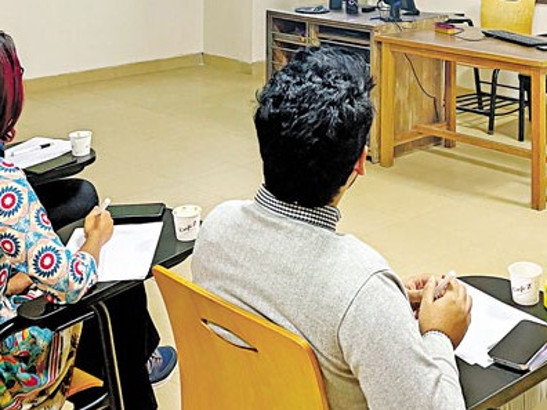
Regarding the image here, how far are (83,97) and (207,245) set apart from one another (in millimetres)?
5294

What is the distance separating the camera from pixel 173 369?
3.00 metres

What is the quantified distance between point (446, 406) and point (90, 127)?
4741 mm

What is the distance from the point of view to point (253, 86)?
719 cm

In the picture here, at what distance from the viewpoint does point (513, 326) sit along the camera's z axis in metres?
1.82

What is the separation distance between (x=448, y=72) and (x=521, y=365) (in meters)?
3.88

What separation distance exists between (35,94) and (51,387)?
5035mm

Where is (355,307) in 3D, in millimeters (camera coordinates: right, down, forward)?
(118, 146, 1490)

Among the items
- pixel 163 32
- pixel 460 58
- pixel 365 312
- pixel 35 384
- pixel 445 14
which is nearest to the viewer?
pixel 365 312

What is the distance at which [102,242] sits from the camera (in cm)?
215

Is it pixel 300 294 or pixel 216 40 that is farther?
pixel 216 40

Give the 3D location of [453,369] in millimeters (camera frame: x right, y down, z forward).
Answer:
(274, 249, 1571)

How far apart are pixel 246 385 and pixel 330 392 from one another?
14 cm

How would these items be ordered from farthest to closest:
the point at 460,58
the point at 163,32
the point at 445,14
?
the point at 163,32 > the point at 445,14 > the point at 460,58

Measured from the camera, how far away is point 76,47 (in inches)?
282

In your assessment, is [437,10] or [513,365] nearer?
[513,365]

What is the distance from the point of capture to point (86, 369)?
247 centimetres

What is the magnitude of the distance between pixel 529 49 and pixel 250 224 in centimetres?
328

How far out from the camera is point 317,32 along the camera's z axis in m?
5.54

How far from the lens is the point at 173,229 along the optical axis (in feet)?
7.81

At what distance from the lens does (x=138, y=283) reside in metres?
2.10

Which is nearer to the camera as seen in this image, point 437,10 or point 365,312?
point 365,312

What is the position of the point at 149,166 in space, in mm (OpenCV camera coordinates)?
(-613, -196, 5212)
